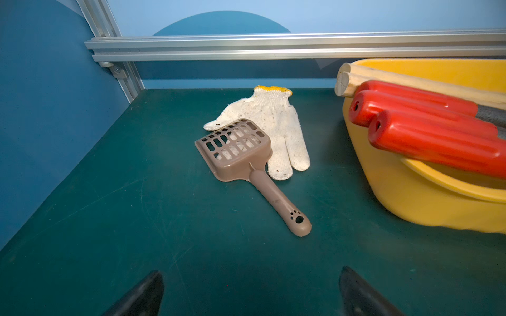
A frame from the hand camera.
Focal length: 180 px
Straight-line range from the fingertips to the yellow box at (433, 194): 14.7 cm.
